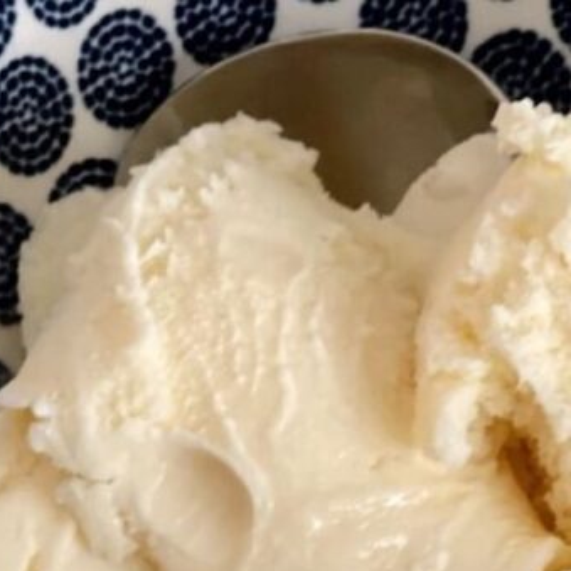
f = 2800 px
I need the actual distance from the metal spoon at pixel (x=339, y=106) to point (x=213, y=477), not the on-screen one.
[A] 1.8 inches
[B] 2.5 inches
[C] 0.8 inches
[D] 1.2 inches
[B]
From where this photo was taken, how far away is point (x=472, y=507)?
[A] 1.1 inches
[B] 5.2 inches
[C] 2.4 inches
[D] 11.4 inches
[D]
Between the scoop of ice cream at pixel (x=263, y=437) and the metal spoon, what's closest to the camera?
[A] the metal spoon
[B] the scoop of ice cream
[B]
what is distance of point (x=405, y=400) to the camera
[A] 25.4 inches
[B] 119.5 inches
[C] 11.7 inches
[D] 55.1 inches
[C]
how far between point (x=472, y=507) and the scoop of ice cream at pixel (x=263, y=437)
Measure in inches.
0.9 inches
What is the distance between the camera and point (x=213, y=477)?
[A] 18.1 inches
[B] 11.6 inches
[B]
